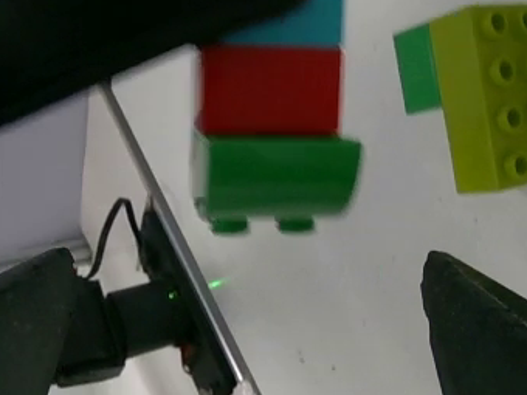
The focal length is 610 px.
To help a person at the camera spot the green brick located at (292, 182), should I tell them it's right or left of the yellow-green lego located at (489, 59)?
A. left
B. right
A. left
In image coordinates where y increases downward, which object has the bigger y value: the yellow-green lego located at (489, 59) or the green brick located at (292, 182)?
A. the green brick
B. the yellow-green lego
A. the green brick
If the box drawn around the green brick located at (292, 182) is expanded until it covers the yellow-green lego located at (489, 59) too, which vertical edge of the box stays where it was, the left or right one?
A. left
B. right
A. left
